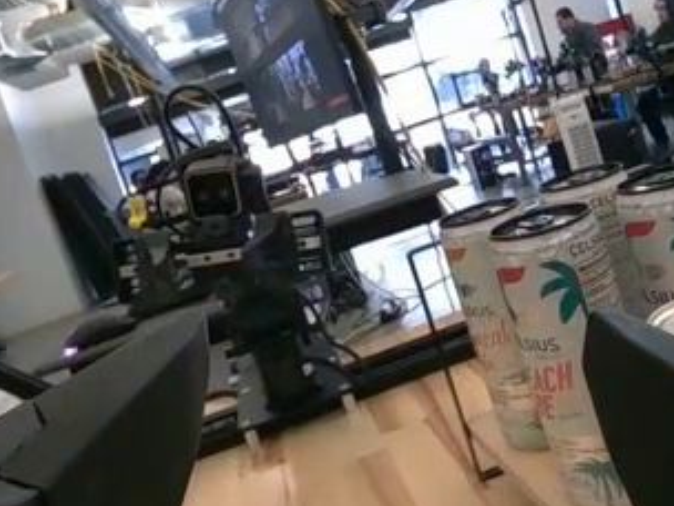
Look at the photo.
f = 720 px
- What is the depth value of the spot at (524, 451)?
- approximately 470 mm
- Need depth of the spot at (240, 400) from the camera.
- approximately 800 mm
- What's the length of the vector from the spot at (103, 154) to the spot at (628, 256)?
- approximately 5232 mm
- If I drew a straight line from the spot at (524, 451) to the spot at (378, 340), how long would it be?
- approximately 439 mm
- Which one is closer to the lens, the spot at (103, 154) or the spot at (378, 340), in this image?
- the spot at (378, 340)
